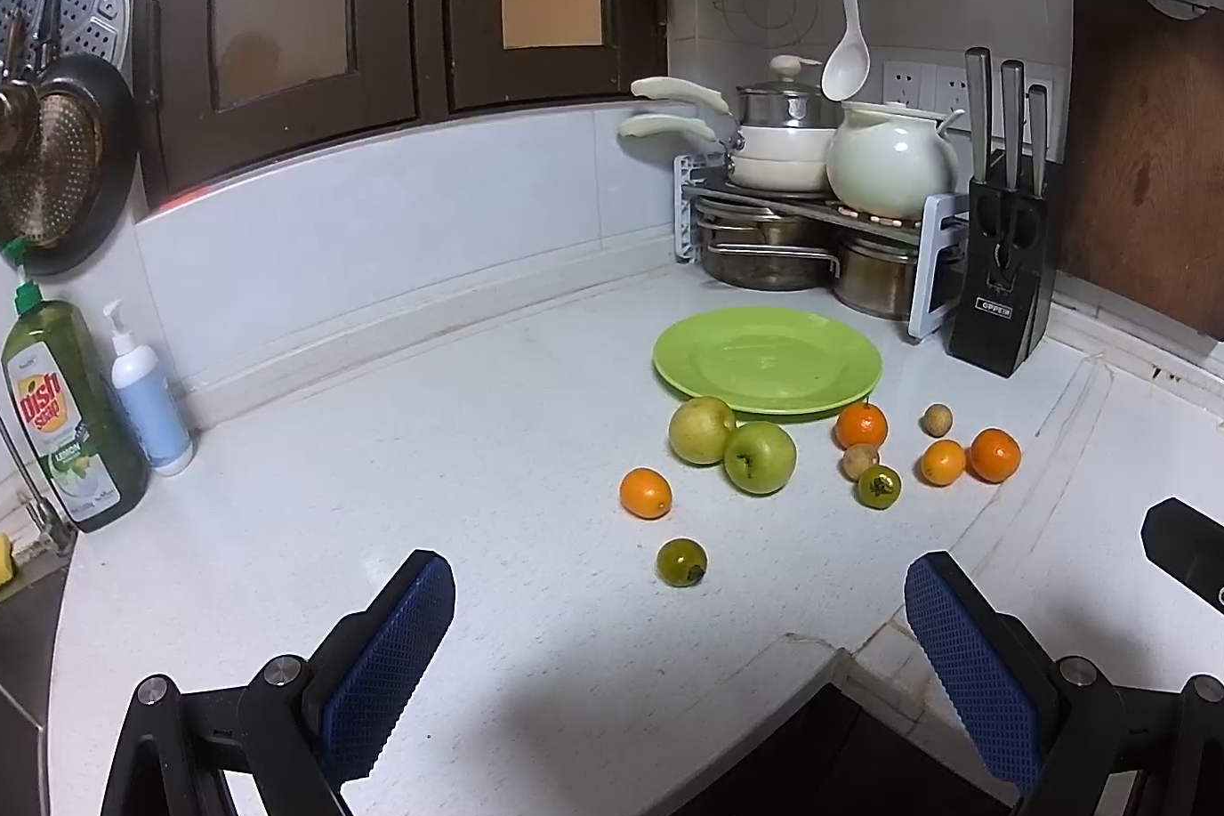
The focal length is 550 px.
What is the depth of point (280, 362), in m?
0.498
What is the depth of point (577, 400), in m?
0.490
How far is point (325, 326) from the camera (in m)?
0.534
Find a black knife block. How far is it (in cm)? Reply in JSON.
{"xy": [999, 323], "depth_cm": 50.4}
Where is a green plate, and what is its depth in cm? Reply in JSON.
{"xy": [767, 359], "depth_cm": 54.4}
